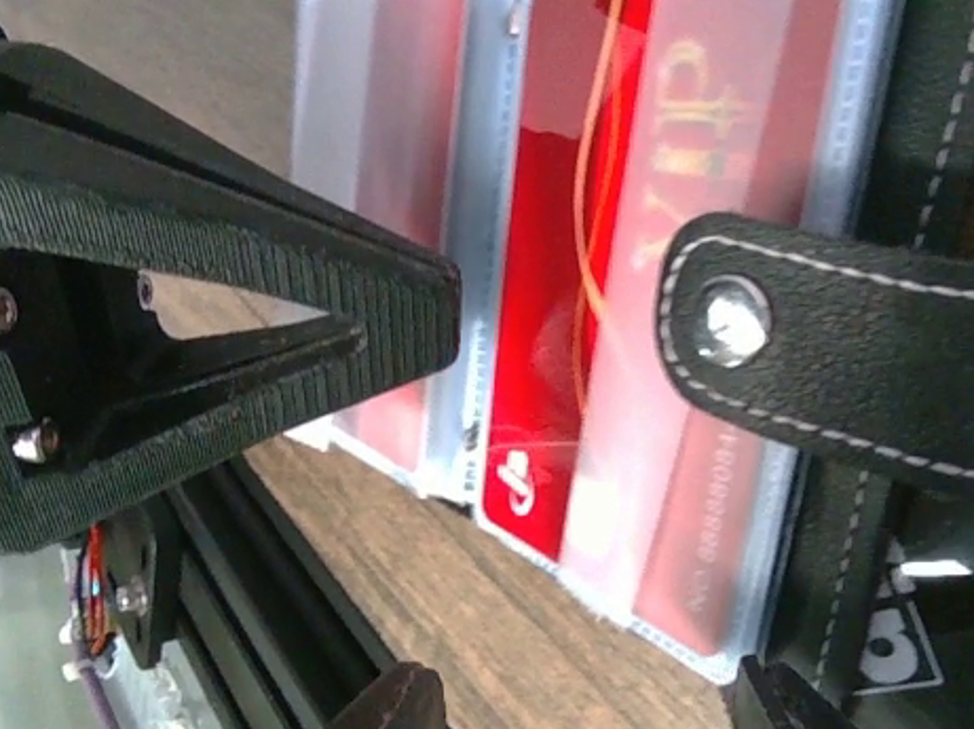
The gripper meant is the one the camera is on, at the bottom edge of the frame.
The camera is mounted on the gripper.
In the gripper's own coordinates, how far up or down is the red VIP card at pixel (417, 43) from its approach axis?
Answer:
2.7 in up
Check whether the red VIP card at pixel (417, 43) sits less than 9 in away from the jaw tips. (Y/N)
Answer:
Y
